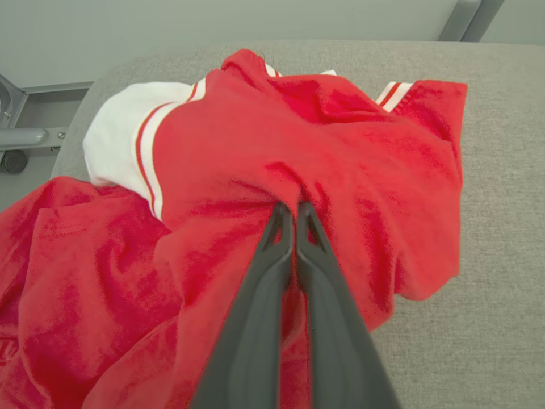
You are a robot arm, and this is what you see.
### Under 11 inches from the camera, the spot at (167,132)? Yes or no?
yes

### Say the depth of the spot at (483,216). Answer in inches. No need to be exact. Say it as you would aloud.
seven inches

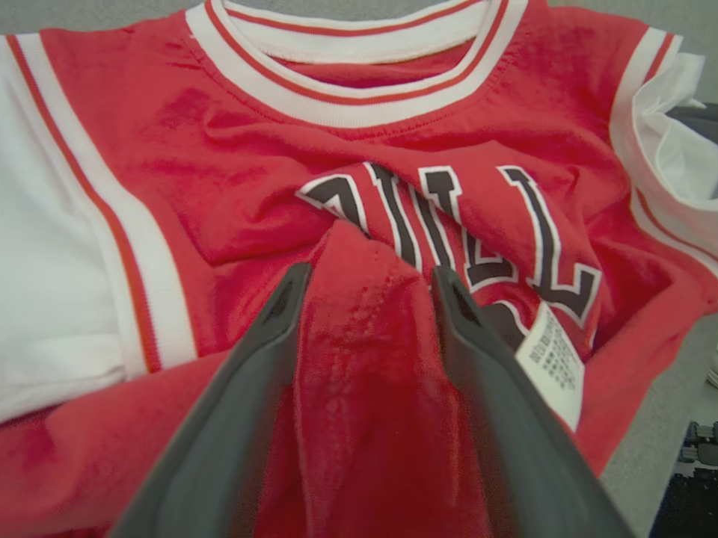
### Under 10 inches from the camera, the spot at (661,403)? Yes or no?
yes

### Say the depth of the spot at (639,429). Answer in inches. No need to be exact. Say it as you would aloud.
six inches

